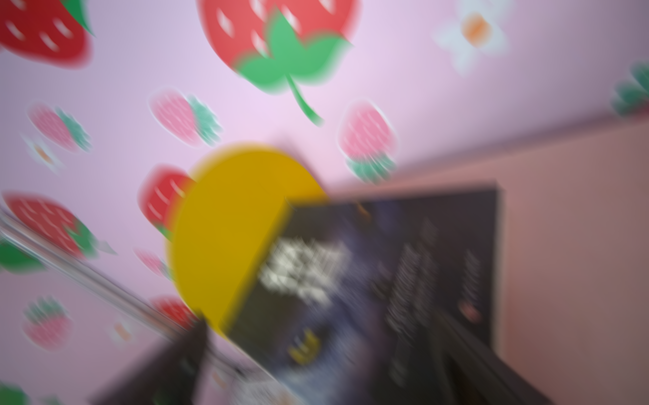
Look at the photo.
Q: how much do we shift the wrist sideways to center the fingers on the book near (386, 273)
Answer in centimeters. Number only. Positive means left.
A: -4.4
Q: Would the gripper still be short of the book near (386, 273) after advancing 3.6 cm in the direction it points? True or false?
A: true
